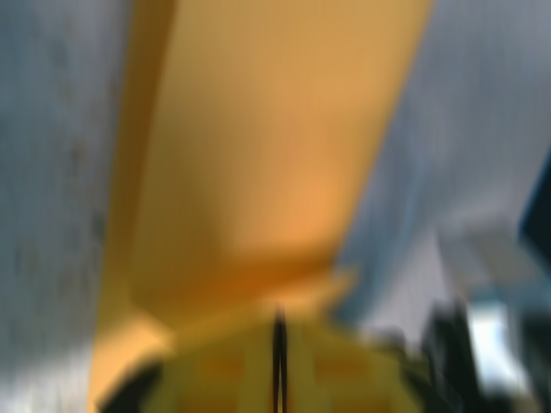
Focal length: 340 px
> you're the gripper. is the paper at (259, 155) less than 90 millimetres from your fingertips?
yes
